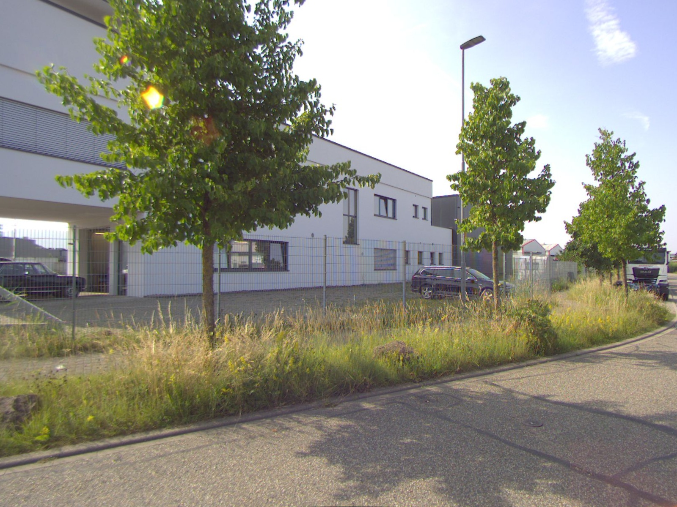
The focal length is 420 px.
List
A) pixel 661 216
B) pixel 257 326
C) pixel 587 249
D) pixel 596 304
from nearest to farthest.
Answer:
1. pixel 257 326
2. pixel 596 304
3. pixel 661 216
4. pixel 587 249

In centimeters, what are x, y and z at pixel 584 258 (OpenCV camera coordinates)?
(1440, 27, 2394)

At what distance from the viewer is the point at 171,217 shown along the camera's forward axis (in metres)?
4.63

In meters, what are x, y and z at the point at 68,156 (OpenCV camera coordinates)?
(-9.62, -3.32, 15.20)

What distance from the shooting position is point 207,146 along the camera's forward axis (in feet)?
14.5

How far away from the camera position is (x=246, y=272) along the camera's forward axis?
70.1 feet

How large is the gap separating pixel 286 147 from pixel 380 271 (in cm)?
2694

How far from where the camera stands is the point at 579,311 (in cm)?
998

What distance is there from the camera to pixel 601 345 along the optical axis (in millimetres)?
8274

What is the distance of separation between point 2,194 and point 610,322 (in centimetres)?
1804

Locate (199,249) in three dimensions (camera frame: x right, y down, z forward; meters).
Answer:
(-1.69, -0.05, 5.13)

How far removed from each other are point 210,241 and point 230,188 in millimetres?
624

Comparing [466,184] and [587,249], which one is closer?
[466,184]

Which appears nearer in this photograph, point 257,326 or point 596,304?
point 257,326

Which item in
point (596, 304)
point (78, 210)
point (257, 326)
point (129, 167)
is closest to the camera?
point (129, 167)

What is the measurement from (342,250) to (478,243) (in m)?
19.2

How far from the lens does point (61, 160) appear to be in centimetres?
1492

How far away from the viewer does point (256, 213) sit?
4782 mm

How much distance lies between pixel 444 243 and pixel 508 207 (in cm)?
3371

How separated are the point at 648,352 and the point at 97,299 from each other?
16332 mm

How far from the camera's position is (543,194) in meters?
7.48

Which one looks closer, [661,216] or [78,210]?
[661,216]

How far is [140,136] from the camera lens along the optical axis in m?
4.48
